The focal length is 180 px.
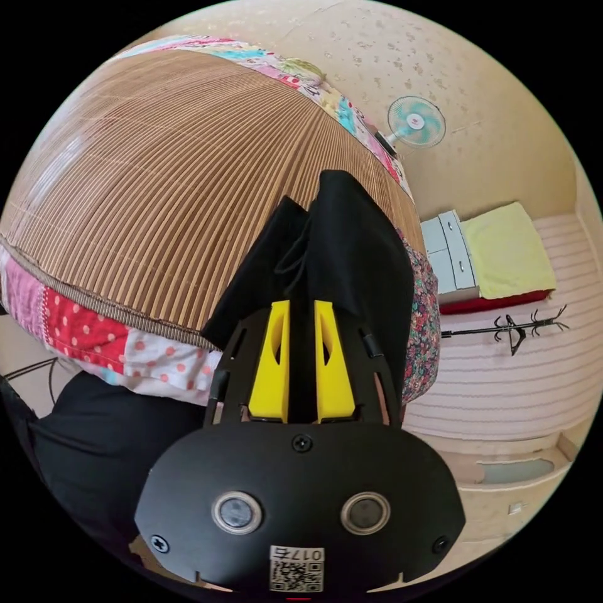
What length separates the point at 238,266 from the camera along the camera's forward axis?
0.179m

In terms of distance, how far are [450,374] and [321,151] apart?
1955 mm

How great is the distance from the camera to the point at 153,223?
0.124 meters

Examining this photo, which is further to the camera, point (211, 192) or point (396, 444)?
point (211, 192)

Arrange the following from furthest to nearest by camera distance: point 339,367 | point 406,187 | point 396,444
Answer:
point 406,187 → point 339,367 → point 396,444

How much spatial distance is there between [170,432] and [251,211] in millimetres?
275

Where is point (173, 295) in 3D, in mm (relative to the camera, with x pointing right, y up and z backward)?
(-118, 12, -136)

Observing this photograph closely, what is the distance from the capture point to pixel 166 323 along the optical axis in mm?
130

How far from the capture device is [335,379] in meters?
0.069

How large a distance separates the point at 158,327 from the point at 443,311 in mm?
1861

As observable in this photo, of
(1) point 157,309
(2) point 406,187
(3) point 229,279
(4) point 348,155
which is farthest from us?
(2) point 406,187

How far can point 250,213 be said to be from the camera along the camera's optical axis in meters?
0.195

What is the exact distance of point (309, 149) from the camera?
0.950 feet

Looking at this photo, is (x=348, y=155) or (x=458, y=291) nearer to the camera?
(x=348, y=155)

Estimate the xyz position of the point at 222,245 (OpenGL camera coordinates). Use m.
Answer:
(-0.085, 0.067, -0.172)

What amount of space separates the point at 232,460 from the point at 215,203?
225 mm

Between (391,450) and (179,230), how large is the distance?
0.220m

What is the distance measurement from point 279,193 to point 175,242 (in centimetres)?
16.5

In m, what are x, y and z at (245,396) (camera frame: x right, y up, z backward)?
(-0.023, -0.035, -0.063)

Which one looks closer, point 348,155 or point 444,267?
point 348,155

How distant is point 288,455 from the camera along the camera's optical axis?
0.041 meters

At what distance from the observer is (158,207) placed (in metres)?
0.127

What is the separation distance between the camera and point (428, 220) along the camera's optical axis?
1323mm
